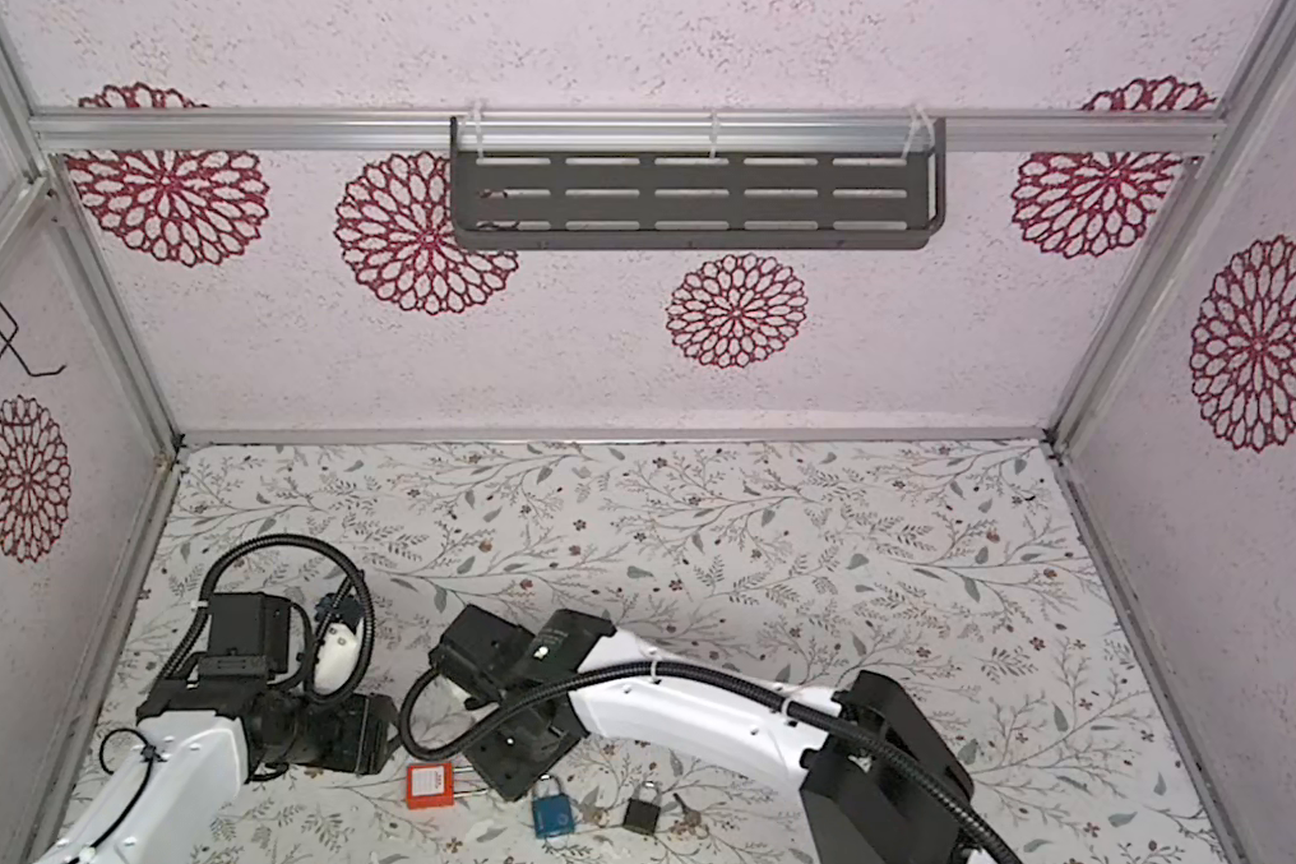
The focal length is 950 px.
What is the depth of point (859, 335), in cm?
117.8
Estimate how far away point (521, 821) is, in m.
0.914
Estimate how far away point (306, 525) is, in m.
1.144
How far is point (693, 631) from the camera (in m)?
1.056
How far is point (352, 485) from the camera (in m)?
1.179
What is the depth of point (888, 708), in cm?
55.6
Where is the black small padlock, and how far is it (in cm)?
(644, 818), 91.5 cm
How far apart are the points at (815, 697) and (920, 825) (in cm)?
9.4
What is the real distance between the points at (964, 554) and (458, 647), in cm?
67.9
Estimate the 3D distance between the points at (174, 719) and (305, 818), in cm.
33.8
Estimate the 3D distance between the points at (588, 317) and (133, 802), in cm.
78.8
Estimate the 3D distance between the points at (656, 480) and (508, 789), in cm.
51.3
